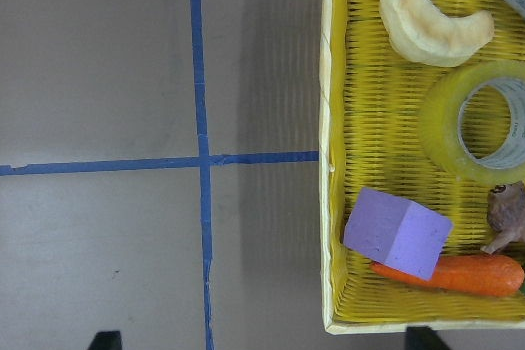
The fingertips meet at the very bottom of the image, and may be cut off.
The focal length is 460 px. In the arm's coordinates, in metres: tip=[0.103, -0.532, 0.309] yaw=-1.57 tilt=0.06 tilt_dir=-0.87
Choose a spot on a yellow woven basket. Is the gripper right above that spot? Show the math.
Yellow woven basket: at (355, 81)
Where the gripper would land: (227, 209)
Gap right in the image ~ 0.125 m
Gap up in the image ~ 0.124 m
Image right, in the arm's axes = (cos(yaw), sin(yaw)) = (cos(-1.57), sin(-1.57)) = (0.001, -1.000)
Image up, in the arm's axes = (-sin(yaw), cos(yaw)) = (1.000, 0.001)
Move = gap right * image right + gap up * image up = 0.125 * (0.001, -1.000) + 0.124 * (1.000, 0.001) = (0.124, -0.125) m
New position = tip + move = (0.103, -0.532) + (0.124, -0.125) = (0.227, -0.657) m
Distance to move = sqrt(0.124**2 + (-0.125)**2) = 0.176 m
Lined up (within 0.02 m)? 0.176 >= 0.02, so no
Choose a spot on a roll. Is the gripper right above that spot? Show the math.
Roll: at (444, 126)
Where the gripper would land: (227, 209)
Gap right in the image ~ 0.191 m
Gap up in the image ~ 0.078 m
Image right, in the arm's axes = (cos(yaw), sin(yaw)) = (cos(-1.57), sin(-1.57)) = (0.001, -1.000)
Image up, in the arm's axes = (-sin(yaw), cos(yaw)) = (1.000, 0.001)
Move = gap right * image right + gap up * image up = 0.191 * (0.001, -1.000) + 0.078 * (1.000, 0.001) = (0.078, -0.191) m
New position = tip + move = (0.103, -0.532) + (0.078, -0.191) = (0.181, -0.723) m
Distance to move = sqrt(0.078**2 + (-0.191)**2) = 0.206 m
Lined up (within 0.02 m)? 0.206 >= 0.02, so no
